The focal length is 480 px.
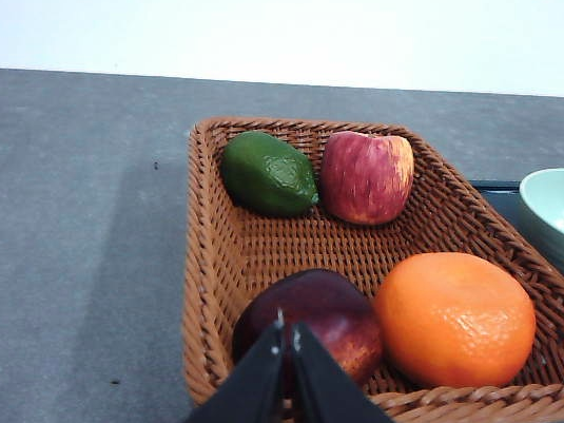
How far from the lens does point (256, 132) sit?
0.38 metres

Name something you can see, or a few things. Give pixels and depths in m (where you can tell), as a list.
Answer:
- large orange (456,319): 0.214 m
- dark red apple (310,323)
- wide brown woven wicker basket (206,287): 0.218 m
- red-yellow apple (368,176): 0.338 m
- green lime-shaped fruit (269,173): 0.349 m

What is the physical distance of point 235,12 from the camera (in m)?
0.66

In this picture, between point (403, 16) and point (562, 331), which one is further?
point (403, 16)

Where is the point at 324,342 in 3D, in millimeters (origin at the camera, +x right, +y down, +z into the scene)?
(17, 54, 197)

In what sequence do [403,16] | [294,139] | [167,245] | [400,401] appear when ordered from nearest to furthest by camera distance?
1. [400,401]
2. [167,245]
3. [294,139]
4. [403,16]

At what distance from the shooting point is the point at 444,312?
0.709ft

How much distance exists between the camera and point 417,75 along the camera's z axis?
2.467ft

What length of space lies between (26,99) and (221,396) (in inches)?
23.08

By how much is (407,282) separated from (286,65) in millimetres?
542

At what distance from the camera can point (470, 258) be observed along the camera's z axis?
24.8cm

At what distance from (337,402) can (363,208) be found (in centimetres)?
26.9

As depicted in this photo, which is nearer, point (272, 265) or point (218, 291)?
point (218, 291)

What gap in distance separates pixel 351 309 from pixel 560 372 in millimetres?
107

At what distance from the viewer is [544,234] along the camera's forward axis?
314 millimetres

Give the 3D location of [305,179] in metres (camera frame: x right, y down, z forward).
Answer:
(0.017, -0.023, 0.354)

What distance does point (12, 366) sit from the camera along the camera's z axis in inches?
9.88

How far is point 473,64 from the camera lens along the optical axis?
75.5 centimetres
